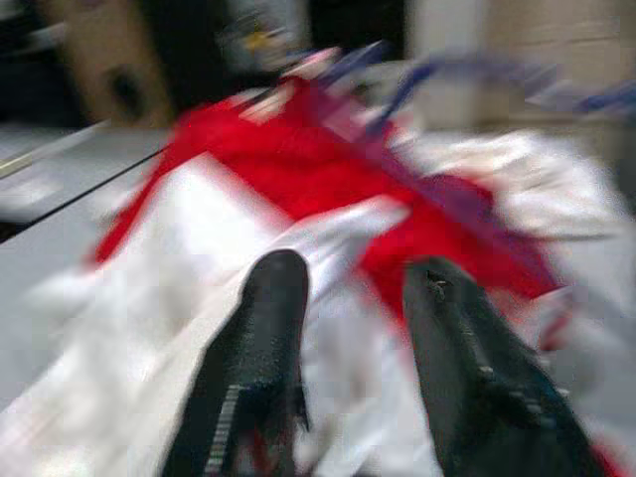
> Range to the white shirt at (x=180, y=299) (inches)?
10.0 inches
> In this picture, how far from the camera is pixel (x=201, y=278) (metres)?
0.250 metres
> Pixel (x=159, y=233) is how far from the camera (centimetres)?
27.6 centimetres
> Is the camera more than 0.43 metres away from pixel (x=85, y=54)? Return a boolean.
true
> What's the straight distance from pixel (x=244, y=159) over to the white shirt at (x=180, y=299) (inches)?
5.6 inches
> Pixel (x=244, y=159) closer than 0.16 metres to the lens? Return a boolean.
false
